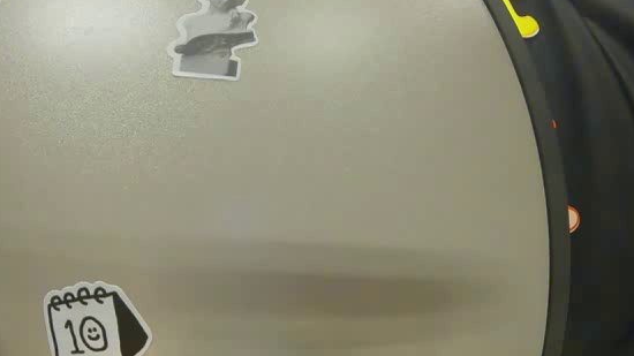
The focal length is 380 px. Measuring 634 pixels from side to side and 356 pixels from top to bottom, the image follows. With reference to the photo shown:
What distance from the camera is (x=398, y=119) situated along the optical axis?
17.7cm

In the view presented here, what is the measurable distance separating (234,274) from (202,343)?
0.04 m

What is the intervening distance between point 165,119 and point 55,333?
12.2cm

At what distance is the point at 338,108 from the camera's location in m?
0.17

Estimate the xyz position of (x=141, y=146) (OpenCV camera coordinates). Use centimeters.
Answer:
(-7.4, -1.7, 14.3)

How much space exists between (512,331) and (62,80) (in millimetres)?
293

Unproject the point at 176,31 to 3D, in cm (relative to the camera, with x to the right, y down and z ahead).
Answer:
(-6.4, -8.4, 15.6)

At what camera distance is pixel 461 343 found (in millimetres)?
172

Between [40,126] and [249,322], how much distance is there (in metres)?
0.14

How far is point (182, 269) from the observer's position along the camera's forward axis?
0.456 feet

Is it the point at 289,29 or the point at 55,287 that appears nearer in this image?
the point at 55,287

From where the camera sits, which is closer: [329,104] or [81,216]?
[81,216]

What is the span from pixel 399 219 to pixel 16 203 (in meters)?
0.18

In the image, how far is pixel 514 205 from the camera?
0.635 ft

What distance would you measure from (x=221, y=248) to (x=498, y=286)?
0.506 ft

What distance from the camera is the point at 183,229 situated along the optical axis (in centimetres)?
14.2

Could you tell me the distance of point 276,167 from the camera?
15.7cm

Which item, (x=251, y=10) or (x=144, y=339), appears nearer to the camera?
(x=144, y=339)

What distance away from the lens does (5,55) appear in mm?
130

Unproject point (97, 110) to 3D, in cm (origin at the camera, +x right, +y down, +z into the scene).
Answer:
(-9.6, -3.8, 14.0)

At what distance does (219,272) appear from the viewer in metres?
0.14
